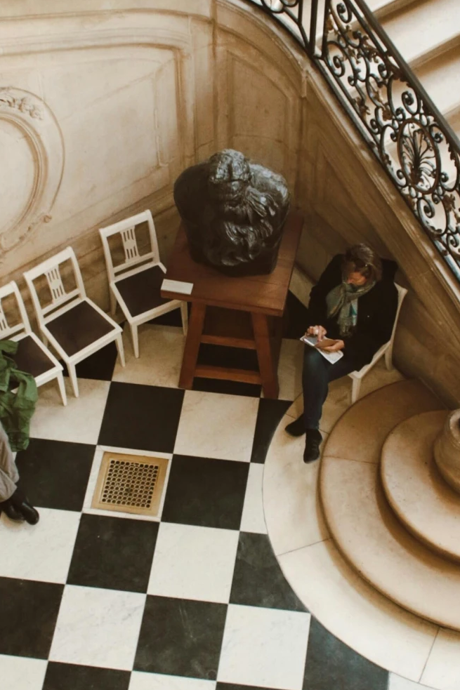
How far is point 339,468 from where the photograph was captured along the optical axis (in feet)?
20.4

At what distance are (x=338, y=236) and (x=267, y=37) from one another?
128cm

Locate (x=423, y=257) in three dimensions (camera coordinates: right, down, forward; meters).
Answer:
(1.00, -0.45, 5.96)

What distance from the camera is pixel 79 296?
21.8 ft

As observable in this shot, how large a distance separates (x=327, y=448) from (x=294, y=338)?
2.71 ft

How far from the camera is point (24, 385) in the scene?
6185 mm

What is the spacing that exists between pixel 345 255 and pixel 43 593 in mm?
2316

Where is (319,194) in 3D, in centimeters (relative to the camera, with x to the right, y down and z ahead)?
(51, -87, 664)

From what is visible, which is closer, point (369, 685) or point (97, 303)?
point (369, 685)

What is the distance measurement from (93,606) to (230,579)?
2.31 feet

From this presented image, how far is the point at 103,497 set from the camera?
6216 millimetres

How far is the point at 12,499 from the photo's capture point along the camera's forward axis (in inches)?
239

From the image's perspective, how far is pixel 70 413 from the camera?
21.5ft

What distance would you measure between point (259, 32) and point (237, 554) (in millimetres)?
2727

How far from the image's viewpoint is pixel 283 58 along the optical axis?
6112 millimetres

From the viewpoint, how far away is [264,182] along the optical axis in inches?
230

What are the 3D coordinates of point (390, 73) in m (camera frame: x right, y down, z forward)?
(0.78, -1.33, 5.64)

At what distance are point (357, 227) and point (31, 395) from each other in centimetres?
204

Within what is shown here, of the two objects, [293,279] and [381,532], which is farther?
[293,279]

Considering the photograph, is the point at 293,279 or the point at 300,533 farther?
the point at 293,279

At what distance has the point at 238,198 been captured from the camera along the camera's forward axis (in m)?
5.74
